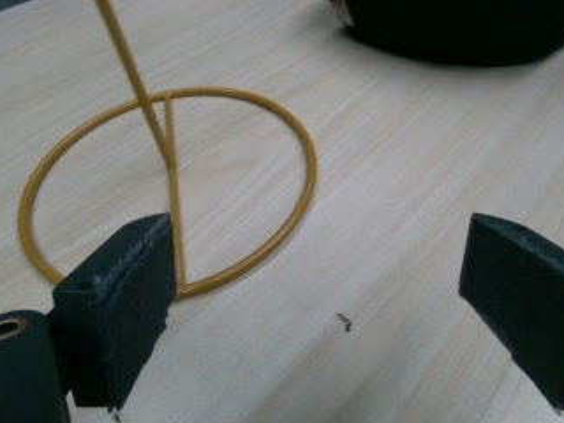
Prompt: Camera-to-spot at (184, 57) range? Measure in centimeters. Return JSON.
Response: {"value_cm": 29.6}

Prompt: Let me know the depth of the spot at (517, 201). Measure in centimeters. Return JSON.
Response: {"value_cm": 18.5}

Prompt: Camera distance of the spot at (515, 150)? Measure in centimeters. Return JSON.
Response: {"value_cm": 20.7}

